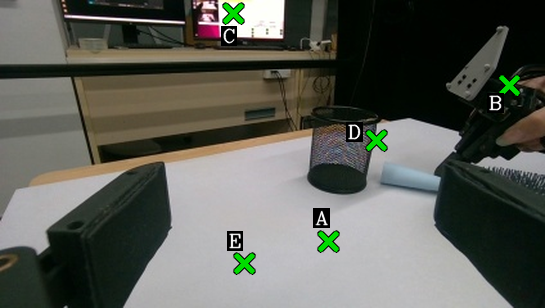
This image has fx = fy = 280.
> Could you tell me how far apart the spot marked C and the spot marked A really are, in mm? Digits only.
1698
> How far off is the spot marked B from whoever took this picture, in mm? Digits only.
298
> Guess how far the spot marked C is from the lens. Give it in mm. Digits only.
1667
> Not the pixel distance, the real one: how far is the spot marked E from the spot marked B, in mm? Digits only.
333
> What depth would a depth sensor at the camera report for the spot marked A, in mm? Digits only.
277
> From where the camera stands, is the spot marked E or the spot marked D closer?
spot marked E
